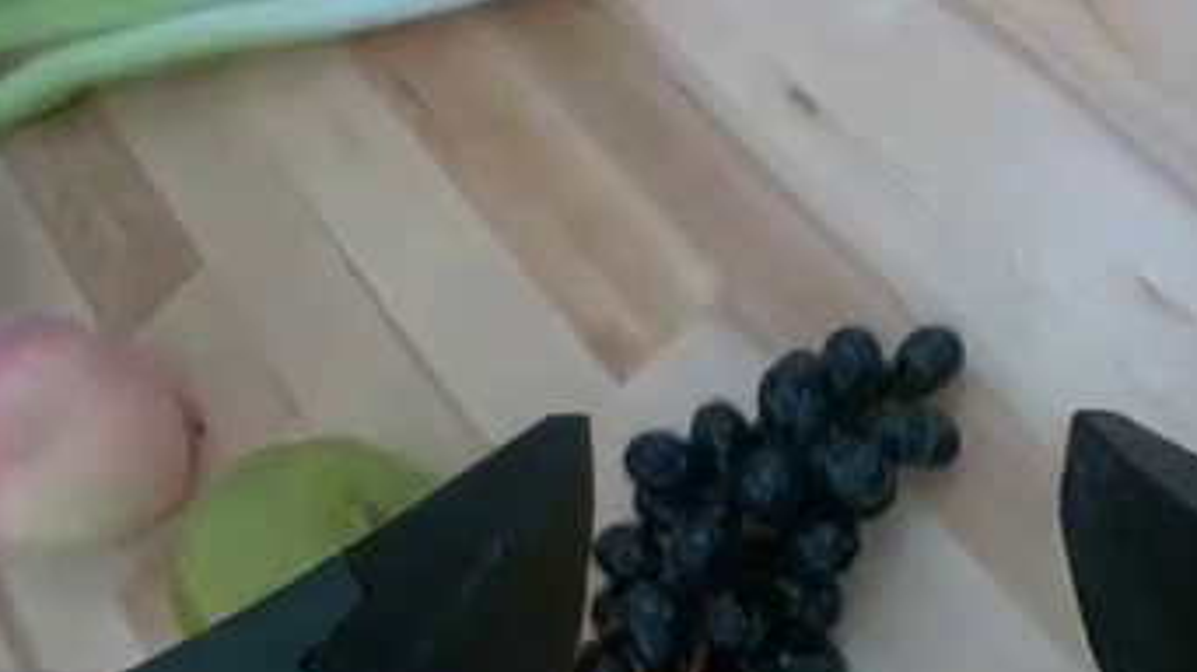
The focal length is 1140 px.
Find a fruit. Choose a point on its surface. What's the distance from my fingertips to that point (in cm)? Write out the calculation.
Where the fingertips would meet: at (843, 459), depth ≈ 10.9 cm
Fruit: at (306, 495), depth ≈ 30.5 cm
Ahead = object depth − fingertip depth = 30.5 − 10.9 = 19.6 cm
Right of the fingertips ≈ -12.5 cm
Down from the fingertips ≈ 4.3 cm
Straight-line distance = √(ahead² + right² + down²) = √(19.6² + (-12.5)² + 4.3²) = 23.6 cm
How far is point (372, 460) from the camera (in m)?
0.322
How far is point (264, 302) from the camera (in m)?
0.396
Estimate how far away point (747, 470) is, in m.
0.279
